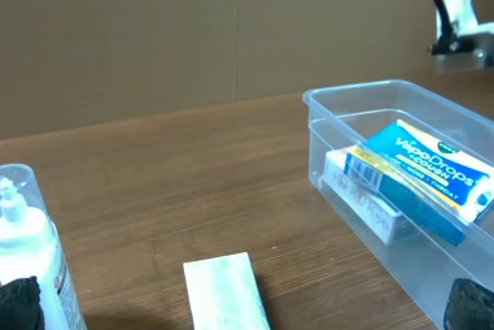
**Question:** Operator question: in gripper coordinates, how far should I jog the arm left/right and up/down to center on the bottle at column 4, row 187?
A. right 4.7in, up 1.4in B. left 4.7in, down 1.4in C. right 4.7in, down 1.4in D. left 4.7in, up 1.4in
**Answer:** B

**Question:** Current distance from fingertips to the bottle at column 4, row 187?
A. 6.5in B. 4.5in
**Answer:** A

